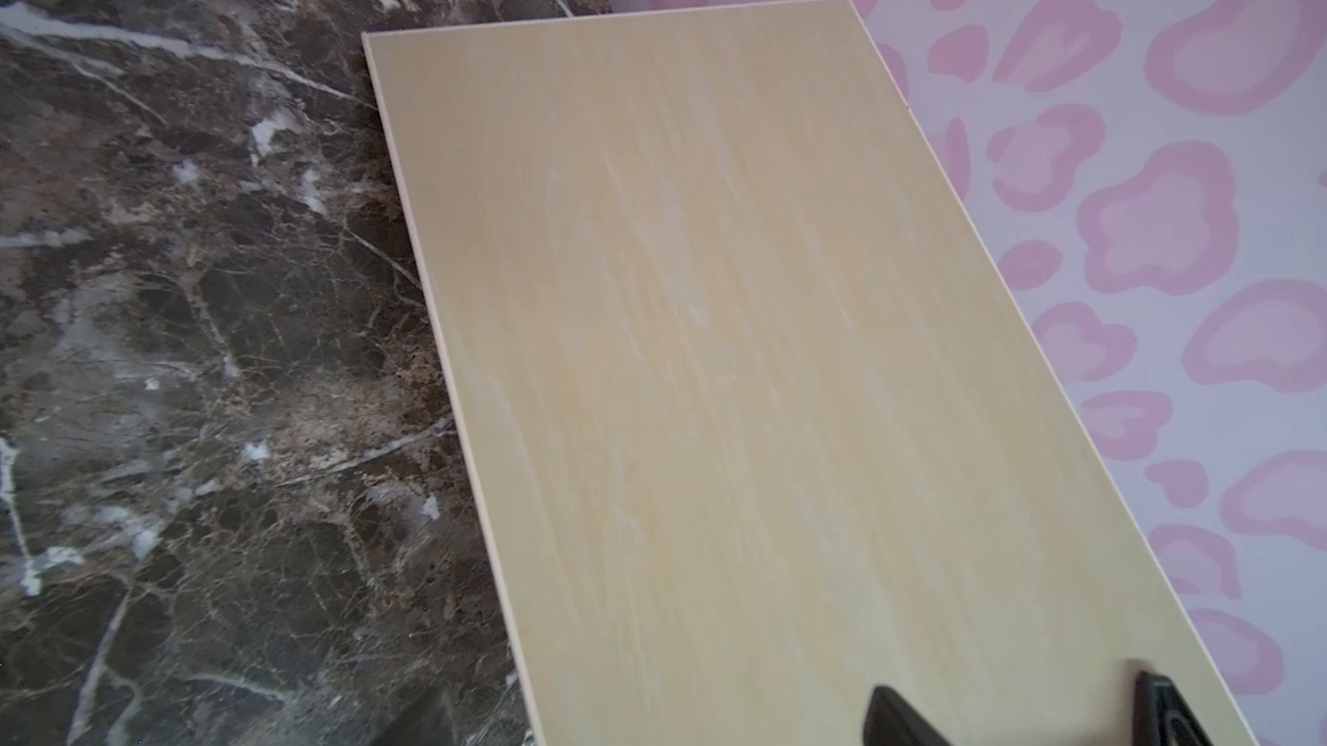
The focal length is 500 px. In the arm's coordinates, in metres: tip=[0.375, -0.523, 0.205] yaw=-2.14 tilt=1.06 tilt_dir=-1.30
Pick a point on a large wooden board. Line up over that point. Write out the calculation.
Large wooden board: at (795, 493)
Going straight down, the gripper lands at: (319, 625)
Gap right in the picture ≈ 0.141 m
Gap up in the picture ≈ 0.054 m
Picture right, in the arm's axes = (cos(yaw), sin(yaw)) = (cos(-2.14), sin(-2.14)) = (-0.539, -0.842)
Picture up, in the arm's axes = (-sin(yaw), cos(yaw)) = (0.842, -0.539)
Move = gap right * picture right + gap up * picture up = 0.141 * (-0.539, -0.842) + 0.054 * (0.842, -0.539) = (-0.031, -0.148) m
Goal = tip + move = (0.375, -0.523) + (-0.031, -0.148) = (0.344, -0.671) m
Distance to move = sqrt((-0.031)^2 + (-0.148)^2) = 0.151 m
Lined up before the move (within 0.02 m)? 0.151 >= 0.02, so no
